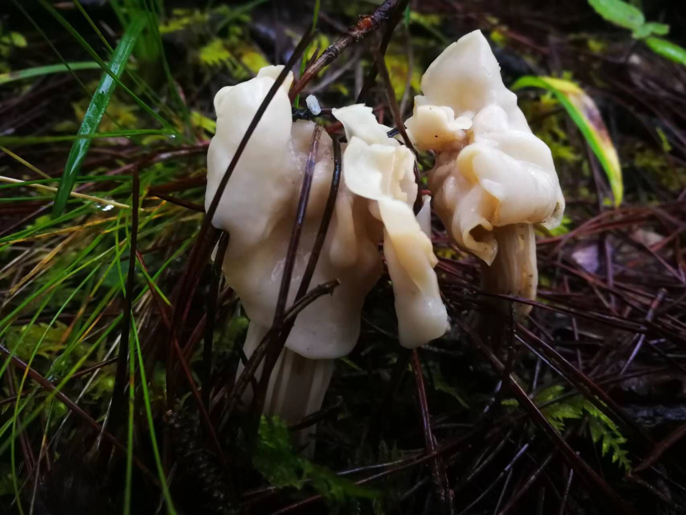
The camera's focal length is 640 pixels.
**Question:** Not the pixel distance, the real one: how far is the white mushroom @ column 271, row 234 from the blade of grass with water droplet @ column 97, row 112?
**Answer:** 5.5cm

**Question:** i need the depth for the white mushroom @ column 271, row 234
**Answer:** 12.8cm

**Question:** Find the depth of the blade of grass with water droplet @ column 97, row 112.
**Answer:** 14.7cm

